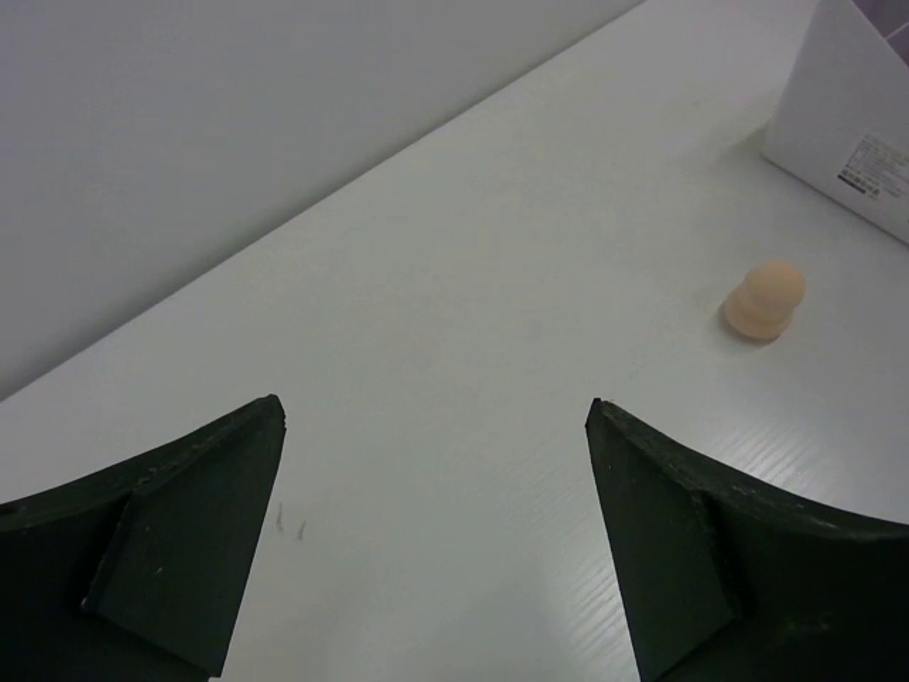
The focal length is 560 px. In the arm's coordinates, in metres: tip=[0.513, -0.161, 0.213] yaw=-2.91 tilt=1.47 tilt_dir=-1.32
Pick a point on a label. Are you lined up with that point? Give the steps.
Label: at (874, 162)
Going straight down, the gripper lands at: (506, 568)
Error right in the picture ≈ 0.264 m
Error up in the picture ≈ 0.235 m
Picture right, in the arm's axes = (cos(yaw), sin(yaw)) = (cos(-2.91), sin(-2.91)) = (-0.973, -0.230)
Picture up, in the arm's axes = (-sin(yaw), cos(yaw)) = (0.230, -0.973)
Move = error right × picture right + error up × picture up = 0.264 × (-0.973, -0.230) + 0.235 × (0.230, -0.973) = (-0.203, -0.289) m
New position = tip + move = (0.513, -0.161) + (-0.203, -0.289) = (0.310, -0.450) m
Length of the move = √((-0.203)² + (-0.289)²) = 0.353 m
Lined up (within 0.02 m)? 0.353 ≥ 0.02, so no
